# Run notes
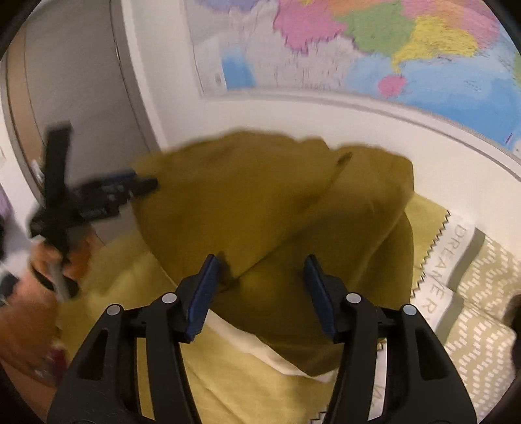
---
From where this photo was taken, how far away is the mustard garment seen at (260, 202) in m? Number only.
0.134
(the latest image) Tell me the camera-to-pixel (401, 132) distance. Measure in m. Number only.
0.177
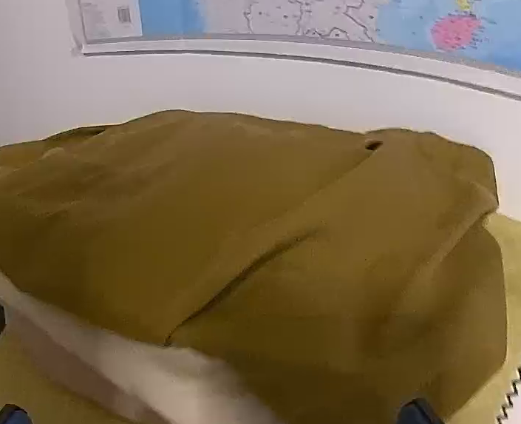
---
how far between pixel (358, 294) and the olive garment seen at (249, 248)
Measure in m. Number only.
0.043
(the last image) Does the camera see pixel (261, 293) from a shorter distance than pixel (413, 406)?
no
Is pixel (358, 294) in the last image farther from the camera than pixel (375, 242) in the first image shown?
yes
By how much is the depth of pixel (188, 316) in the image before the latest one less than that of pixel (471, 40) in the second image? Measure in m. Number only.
0.209
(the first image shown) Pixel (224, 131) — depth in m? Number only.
0.506
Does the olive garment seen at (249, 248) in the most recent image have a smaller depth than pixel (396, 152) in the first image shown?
yes
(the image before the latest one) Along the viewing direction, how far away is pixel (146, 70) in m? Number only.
0.726
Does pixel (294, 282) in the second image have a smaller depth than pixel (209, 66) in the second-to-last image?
yes
